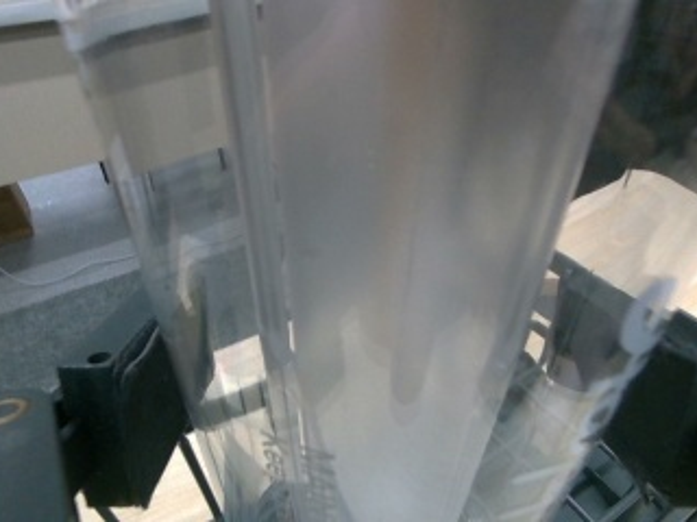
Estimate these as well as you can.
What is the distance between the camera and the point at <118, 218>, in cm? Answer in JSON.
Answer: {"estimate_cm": 168.5}
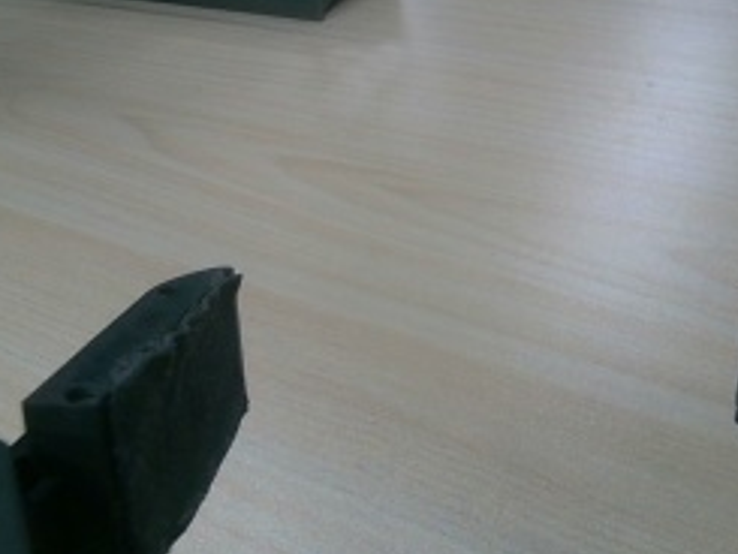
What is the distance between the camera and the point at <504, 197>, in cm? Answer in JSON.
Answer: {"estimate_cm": 22.4}
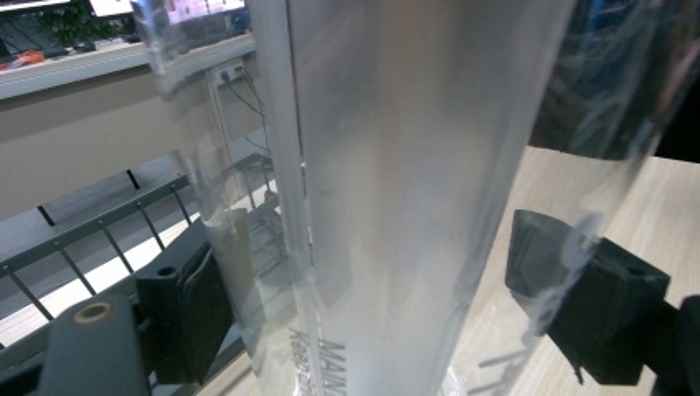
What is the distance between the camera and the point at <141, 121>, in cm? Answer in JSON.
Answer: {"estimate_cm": 137.6}
